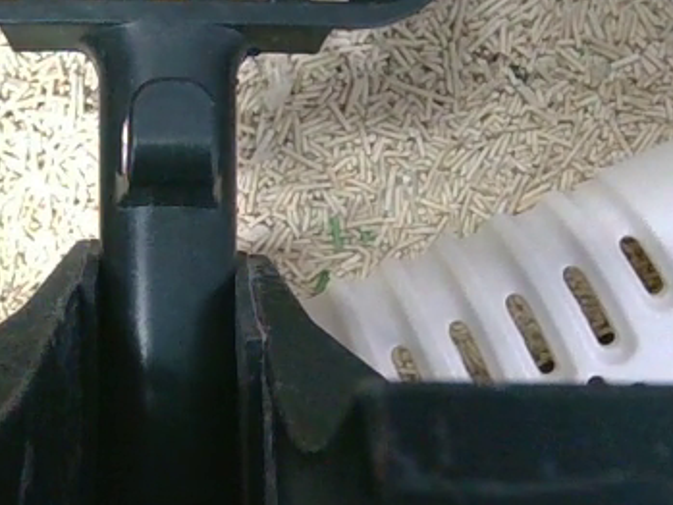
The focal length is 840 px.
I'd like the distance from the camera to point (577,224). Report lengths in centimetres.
17 cm

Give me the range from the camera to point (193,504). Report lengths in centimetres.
12 cm

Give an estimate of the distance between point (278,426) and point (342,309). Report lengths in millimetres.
96 mm

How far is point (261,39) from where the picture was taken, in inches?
6 in

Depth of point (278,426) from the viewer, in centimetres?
7 cm

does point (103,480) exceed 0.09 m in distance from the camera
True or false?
true

